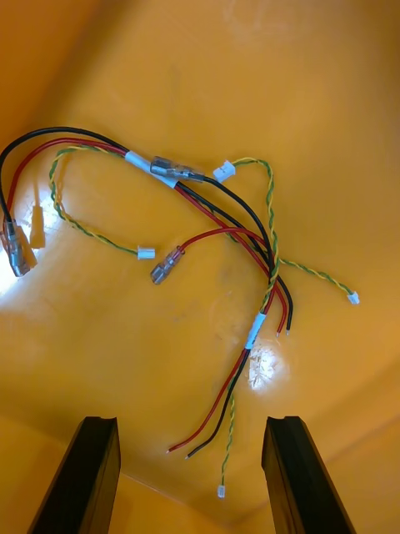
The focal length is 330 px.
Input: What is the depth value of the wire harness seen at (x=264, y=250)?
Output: 16.1 centimeters
